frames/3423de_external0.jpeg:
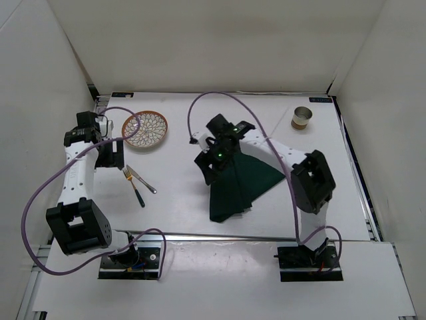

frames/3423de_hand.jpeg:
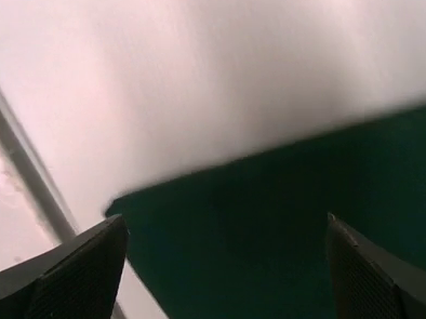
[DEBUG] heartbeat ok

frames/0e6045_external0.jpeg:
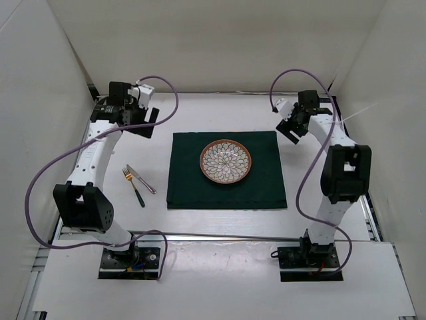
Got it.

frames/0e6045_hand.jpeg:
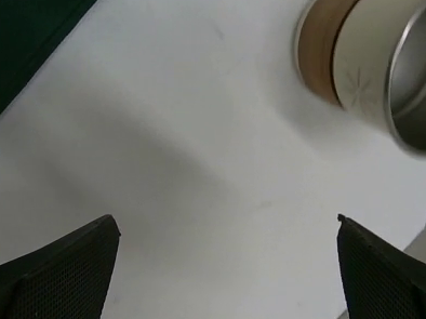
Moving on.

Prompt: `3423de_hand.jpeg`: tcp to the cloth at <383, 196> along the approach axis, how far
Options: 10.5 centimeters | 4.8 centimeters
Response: 4.8 centimeters

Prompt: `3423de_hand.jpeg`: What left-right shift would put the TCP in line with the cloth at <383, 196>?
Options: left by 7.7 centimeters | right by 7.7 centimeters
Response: right by 7.7 centimeters

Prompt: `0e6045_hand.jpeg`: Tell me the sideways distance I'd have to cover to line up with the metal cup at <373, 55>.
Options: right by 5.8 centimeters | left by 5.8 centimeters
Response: right by 5.8 centimeters

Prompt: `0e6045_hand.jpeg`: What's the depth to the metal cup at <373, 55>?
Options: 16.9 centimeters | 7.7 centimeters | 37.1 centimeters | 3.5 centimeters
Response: 16.9 centimeters

